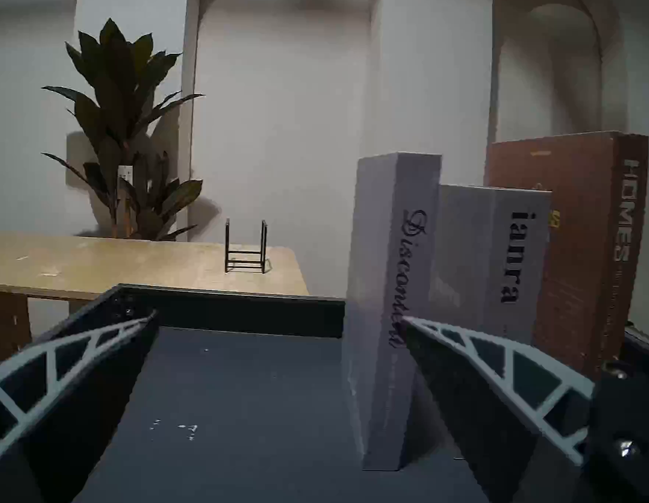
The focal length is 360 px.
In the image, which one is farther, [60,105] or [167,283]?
[60,105]

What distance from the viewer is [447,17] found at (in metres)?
1.383

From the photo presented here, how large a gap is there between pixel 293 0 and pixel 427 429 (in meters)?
1.731

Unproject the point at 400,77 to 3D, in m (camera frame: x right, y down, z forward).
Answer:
(0.322, -0.704, 1.415)

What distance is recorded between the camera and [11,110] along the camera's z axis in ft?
4.553

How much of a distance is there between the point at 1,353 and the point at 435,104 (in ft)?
6.259

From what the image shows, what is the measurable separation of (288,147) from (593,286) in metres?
1.473

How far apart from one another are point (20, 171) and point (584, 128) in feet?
9.330

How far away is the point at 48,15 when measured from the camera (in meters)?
1.318

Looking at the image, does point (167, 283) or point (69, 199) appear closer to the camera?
point (167, 283)

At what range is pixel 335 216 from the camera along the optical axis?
167.5cm

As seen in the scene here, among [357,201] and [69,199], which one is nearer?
[357,201]

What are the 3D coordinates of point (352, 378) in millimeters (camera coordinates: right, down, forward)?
(28, 121, 345)

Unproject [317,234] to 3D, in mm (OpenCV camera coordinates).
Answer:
(-29, -77, 1685)

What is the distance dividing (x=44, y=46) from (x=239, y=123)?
3.372ft

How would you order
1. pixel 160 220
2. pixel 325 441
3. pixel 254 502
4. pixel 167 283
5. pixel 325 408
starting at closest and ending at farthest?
1. pixel 254 502
2. pixel 325 441
3. pixel 325 408
4. pixel 167 283
5. pixel 160 220

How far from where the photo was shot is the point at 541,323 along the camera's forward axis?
12.31 inches

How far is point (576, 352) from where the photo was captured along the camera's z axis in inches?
10.70

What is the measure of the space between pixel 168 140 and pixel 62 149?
1.963 ft

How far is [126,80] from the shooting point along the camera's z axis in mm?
1087

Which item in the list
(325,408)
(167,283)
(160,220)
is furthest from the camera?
(160,220)

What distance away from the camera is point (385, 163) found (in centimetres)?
25.7

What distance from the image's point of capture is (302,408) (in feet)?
1.135
